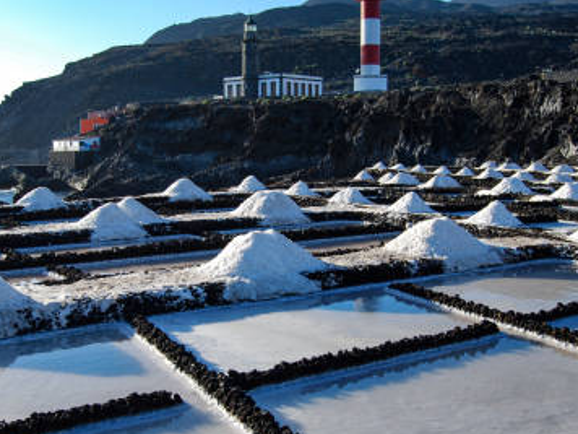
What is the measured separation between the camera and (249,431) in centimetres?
724

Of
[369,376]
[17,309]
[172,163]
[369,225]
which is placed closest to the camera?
[369,376]

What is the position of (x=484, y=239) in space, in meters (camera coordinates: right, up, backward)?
(5.67, -0.68, -18.93)

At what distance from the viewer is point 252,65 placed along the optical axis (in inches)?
3150

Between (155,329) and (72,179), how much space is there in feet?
208

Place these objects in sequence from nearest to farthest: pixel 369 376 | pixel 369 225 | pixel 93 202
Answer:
1. pixel 369 376
2. pixel 369 225
3. pixel 93 202

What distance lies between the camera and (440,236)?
16.3 metres

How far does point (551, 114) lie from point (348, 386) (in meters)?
50.9

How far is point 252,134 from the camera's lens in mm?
66212

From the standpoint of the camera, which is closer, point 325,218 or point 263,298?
point 263,298

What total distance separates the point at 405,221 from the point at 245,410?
1595cm

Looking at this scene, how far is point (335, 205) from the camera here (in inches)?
1098

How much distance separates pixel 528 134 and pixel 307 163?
20325 mm

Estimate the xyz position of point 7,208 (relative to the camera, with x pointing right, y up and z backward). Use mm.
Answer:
(-12113, 361, -26712)

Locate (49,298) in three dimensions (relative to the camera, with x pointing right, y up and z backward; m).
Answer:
(-4.54, -1.53, -11.72)

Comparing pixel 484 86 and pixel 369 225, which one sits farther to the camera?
pixel 484 86

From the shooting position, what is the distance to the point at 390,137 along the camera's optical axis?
60.3m

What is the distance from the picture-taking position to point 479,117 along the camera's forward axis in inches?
2296

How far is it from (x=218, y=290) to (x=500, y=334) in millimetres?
5378

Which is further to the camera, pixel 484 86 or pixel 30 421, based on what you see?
pixel 484 86

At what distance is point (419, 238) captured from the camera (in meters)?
16.4

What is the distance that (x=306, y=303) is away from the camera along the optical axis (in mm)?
13172

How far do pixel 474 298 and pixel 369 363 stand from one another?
192 inches
